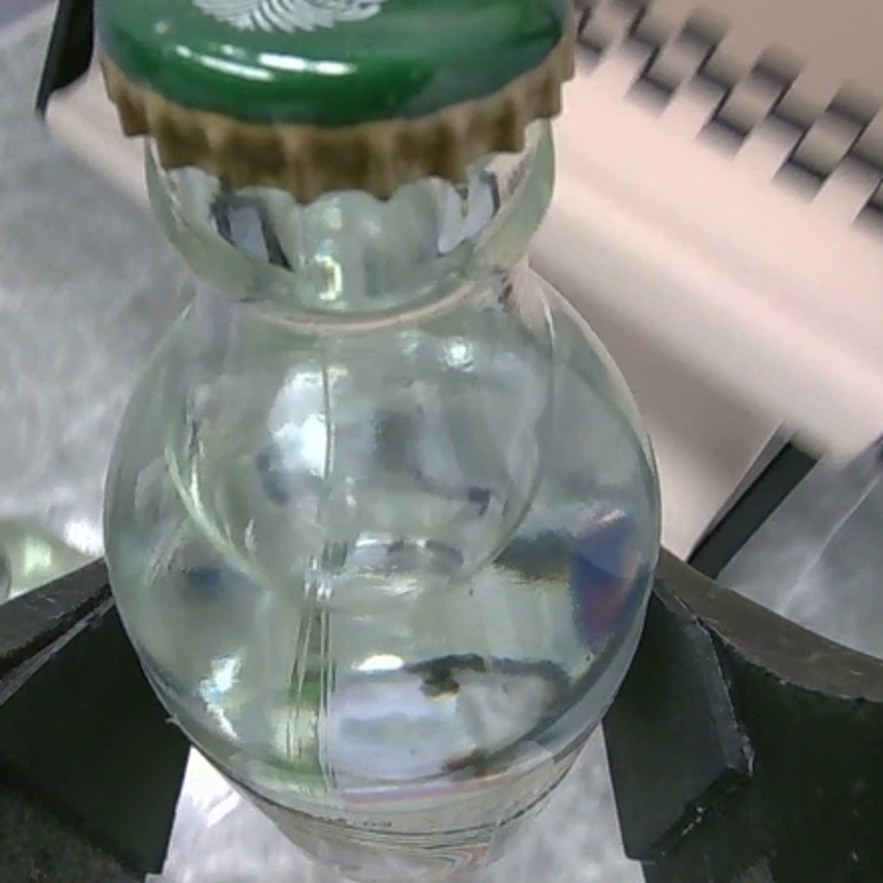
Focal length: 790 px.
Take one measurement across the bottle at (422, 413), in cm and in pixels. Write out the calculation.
Physical span ≈ 6.1 cm
Edge pixels: (125, 418), (635, 410)
Span in pixels = √((635 - 125)² + (418 - 410)²) = 510 px
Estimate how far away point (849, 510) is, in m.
0.413
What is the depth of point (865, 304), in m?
0.198
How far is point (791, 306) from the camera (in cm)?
19.7
